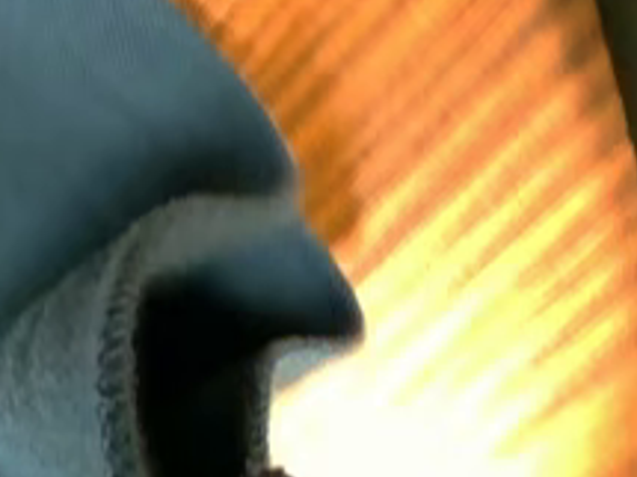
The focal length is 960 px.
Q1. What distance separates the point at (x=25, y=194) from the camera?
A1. 14 cm

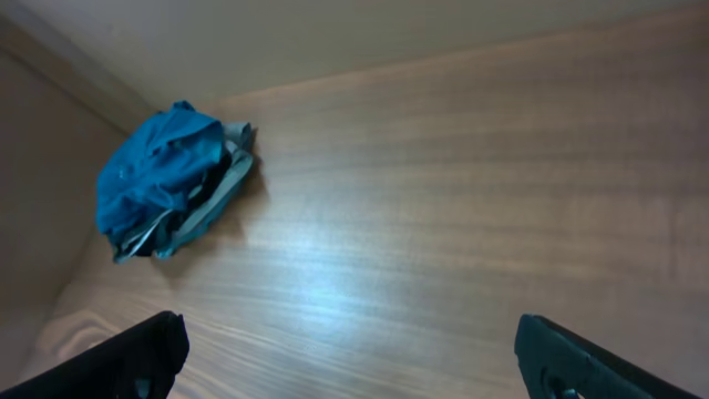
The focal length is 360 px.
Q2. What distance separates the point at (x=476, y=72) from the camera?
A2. 58 cm

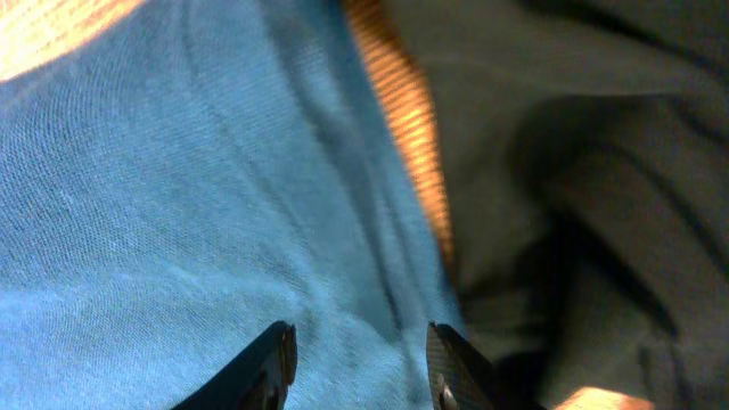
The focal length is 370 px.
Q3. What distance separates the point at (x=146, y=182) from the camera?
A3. 11 cm

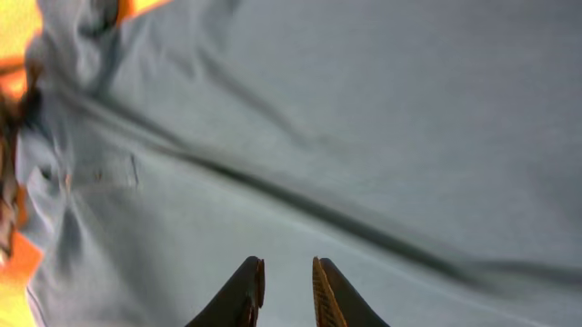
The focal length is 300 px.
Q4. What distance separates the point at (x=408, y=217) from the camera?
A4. 23 cm

